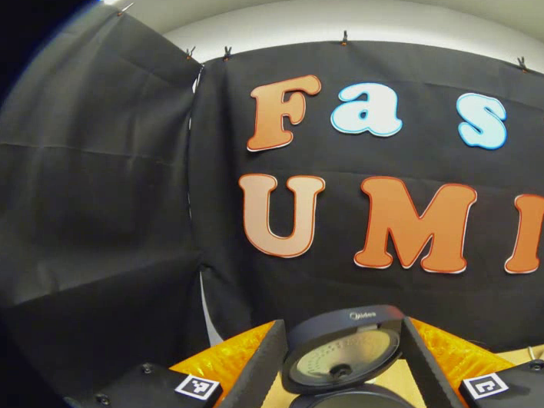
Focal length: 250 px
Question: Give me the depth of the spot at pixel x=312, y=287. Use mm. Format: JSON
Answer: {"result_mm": 783}

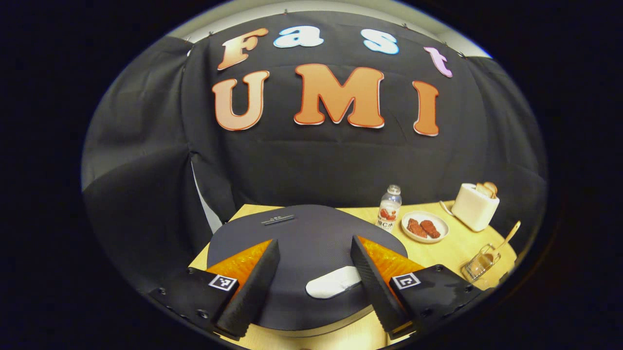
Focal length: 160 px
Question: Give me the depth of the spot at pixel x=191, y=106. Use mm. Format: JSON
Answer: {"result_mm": 565}

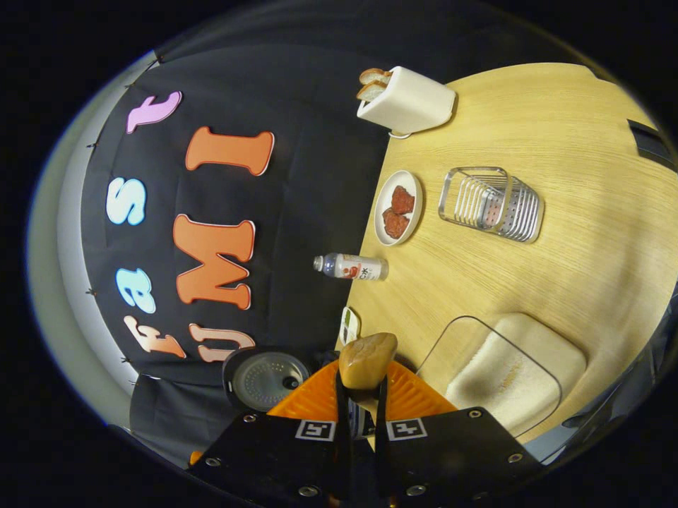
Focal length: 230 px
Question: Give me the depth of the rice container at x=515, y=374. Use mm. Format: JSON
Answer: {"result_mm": 161}

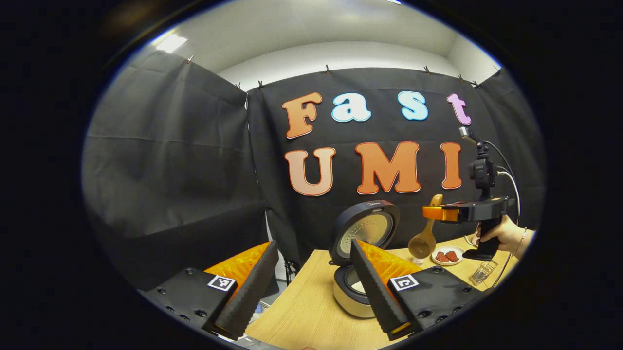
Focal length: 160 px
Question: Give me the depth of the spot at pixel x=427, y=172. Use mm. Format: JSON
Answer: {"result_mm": 690}

